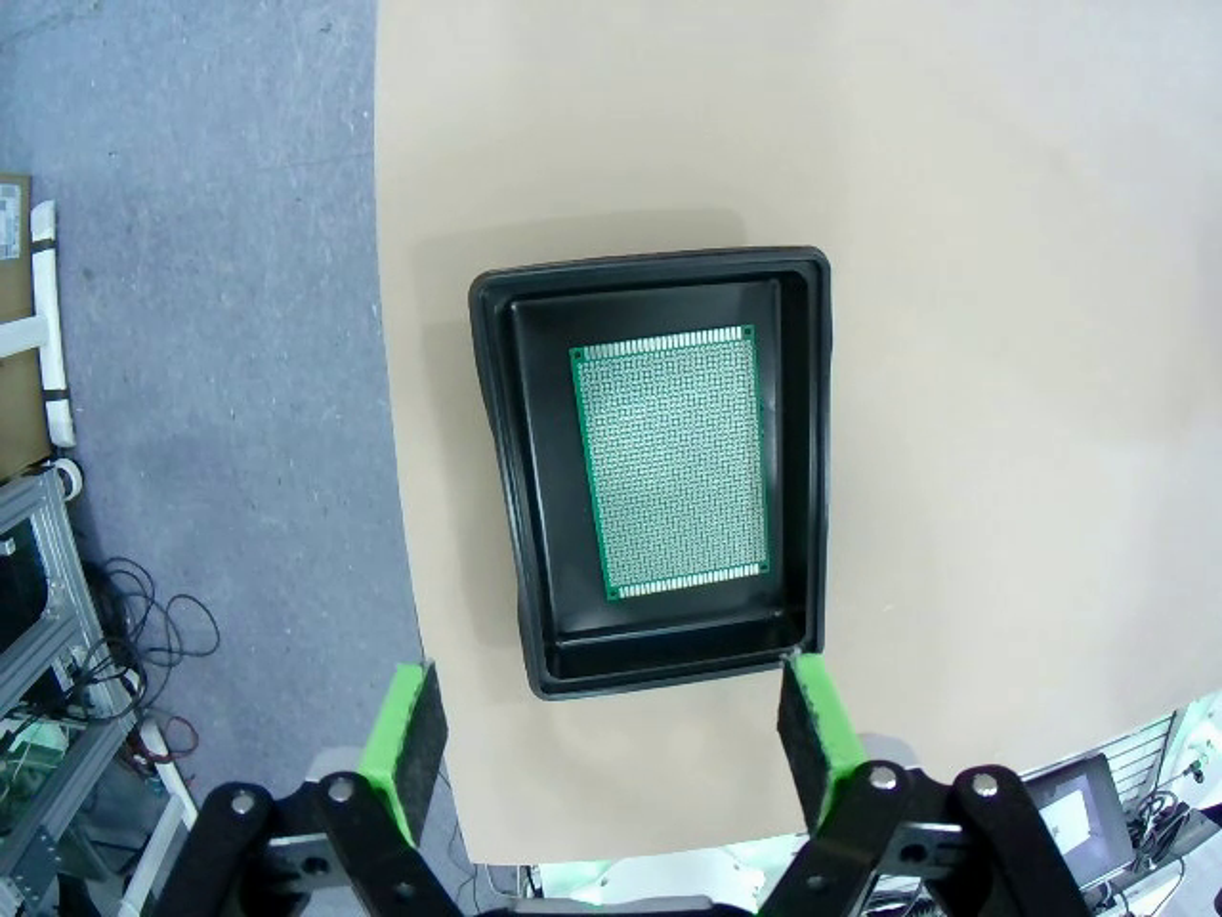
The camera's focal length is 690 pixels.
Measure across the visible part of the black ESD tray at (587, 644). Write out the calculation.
Actual span: about 13.1 cm
Edge pixels: (503, 487), (825, 451)
Span in pixels = sqrt((825 - 503)^2 + (487 - 451)^2) = 324 px
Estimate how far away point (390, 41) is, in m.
0.234
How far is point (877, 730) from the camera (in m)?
0.371
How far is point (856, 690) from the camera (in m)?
0.358
